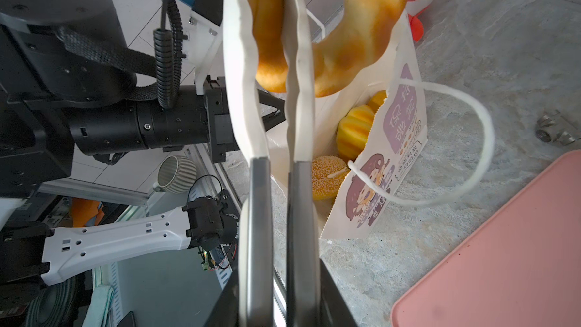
After a 29 cm push forward along its pointing axis, is the end effector still shy of the pink tray at pixel 523,274? (yes/no)
Answer:
No.
From the wrist cam's point of view, where is the pink tray at pixel 523,274 relative to the gripper's aim, horizontally and vertically (centimeters)? Reply in plain English.
Answer:
Shift 34.2 cm to the right and 19.7 cm down.
